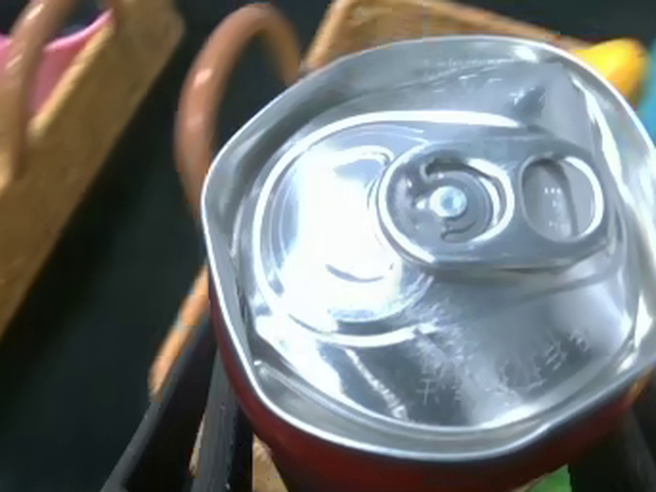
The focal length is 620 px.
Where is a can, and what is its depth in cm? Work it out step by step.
Position in the image: (444, 226)
Endpoints: (221, 347), (637, 124)
Span in pixels = √((637 − 221)² + (347 − 124)²) = 472 px
Physical span ≈ 7.0 cm
Distance = focal length × physical span ÷ span in pixels = 620 × 7.0 ÷ 472 = 9.2 cm
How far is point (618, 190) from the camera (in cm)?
9.1
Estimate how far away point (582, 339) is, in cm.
8.3
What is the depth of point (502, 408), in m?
0.079
